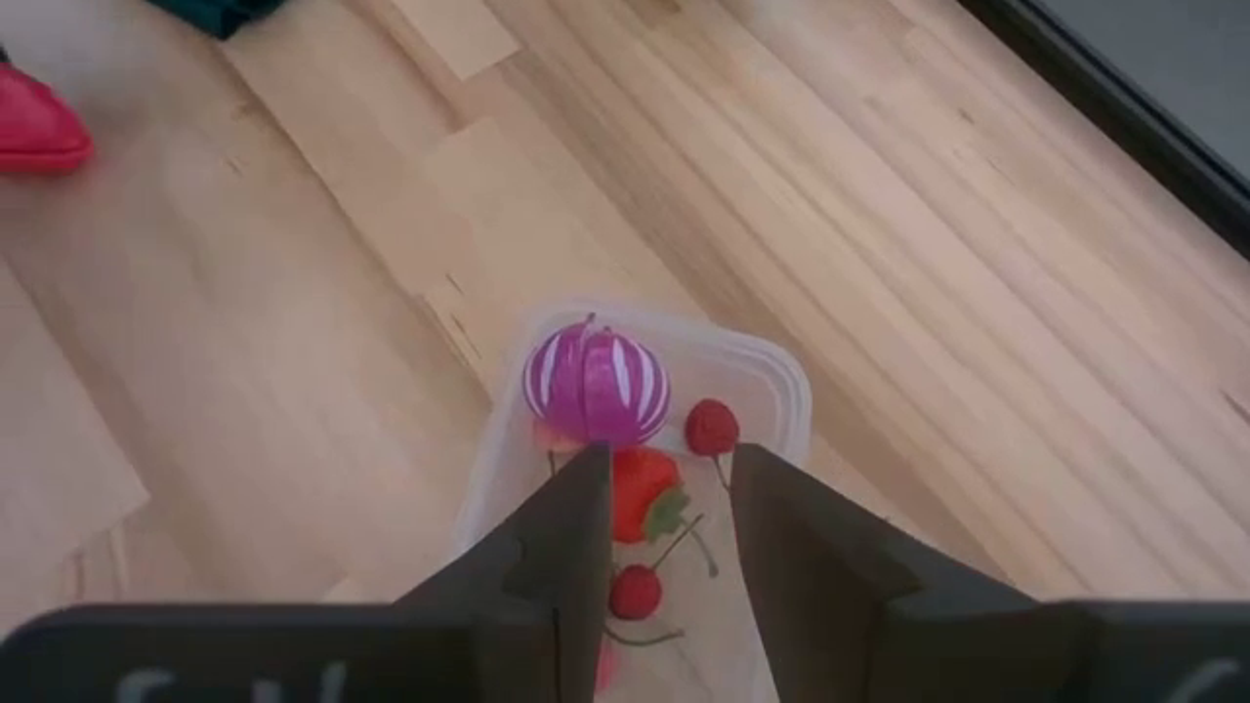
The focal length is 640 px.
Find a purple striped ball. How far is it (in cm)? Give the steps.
Position in the image: (594, 383)
Endpoints: (534, 352), (657, 431)
Apparent size = √((657 − 534)² + (431 − 352)²) = 146 px
Real size ≈ 5.4 cm
Depth = focal length × real size / apparent size = 640 × 5.4 / 146 = 23.7 cm
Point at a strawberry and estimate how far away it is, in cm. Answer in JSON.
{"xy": [645, 487], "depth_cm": 25.8}
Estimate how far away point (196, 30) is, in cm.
34.7
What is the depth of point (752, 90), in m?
0.370
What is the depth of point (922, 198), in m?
0.359
